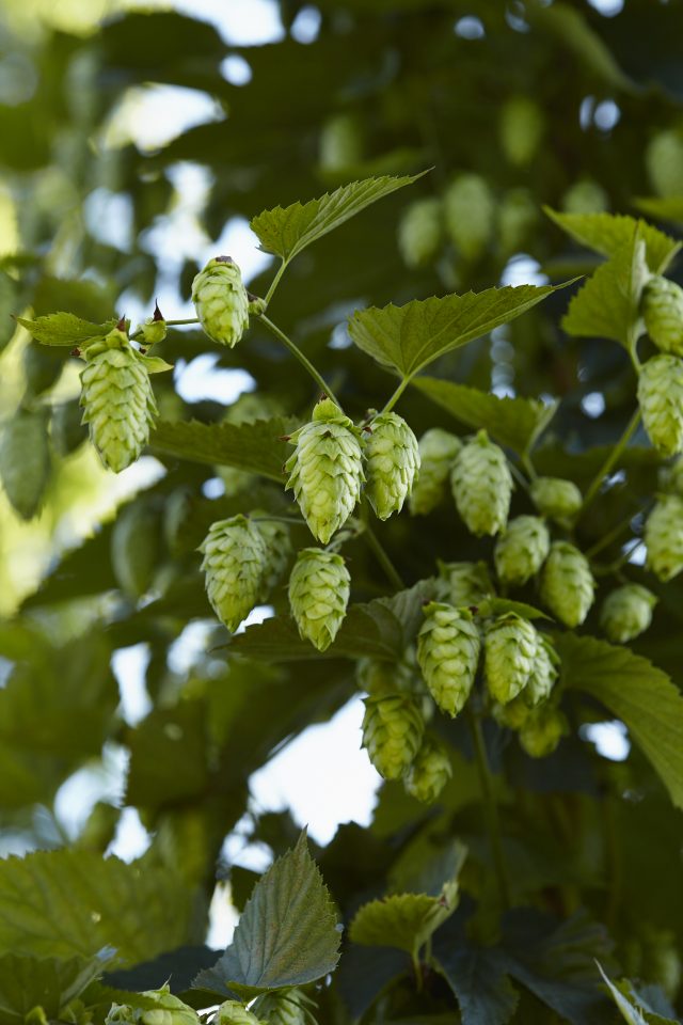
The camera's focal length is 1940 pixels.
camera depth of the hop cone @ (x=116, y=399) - 53.2 cm
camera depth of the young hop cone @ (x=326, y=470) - 52.2 cm
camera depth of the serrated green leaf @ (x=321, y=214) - 56.9 cm
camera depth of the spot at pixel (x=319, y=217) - 57.0 cm
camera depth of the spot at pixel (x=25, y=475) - 74.0 cm
